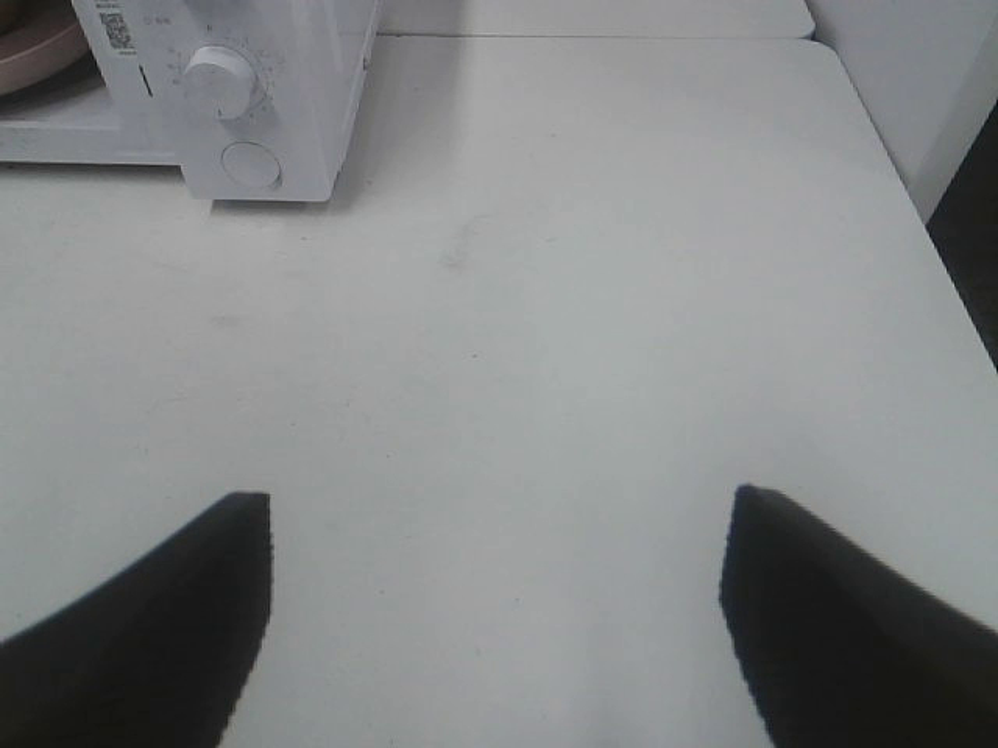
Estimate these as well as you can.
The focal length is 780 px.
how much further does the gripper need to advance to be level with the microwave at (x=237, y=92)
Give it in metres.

The microwave at (x=237, y=92): 0.365 metres.

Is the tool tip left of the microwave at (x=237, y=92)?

No

